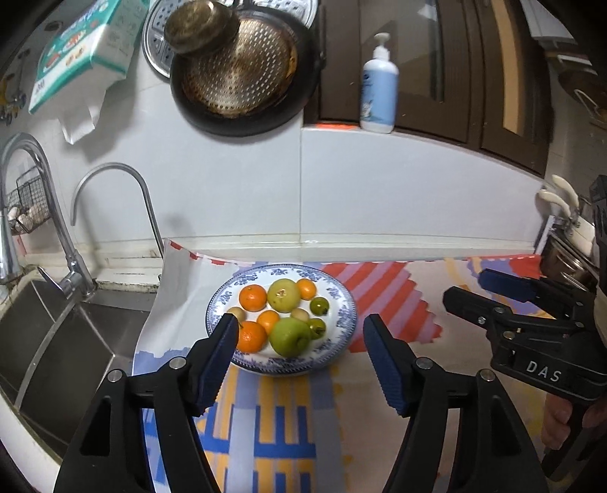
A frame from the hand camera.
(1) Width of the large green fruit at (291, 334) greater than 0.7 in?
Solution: Yes.
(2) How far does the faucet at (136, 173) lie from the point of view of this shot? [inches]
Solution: 9.5 in from the camera.
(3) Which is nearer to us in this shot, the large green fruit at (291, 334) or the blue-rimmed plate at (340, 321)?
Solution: It looks like the large green fruit is nearer.
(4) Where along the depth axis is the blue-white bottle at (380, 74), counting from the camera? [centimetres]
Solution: Somewhere near 26.6 cm.
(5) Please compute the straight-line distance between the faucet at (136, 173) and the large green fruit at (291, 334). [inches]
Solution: Straight line: 11.5 in.
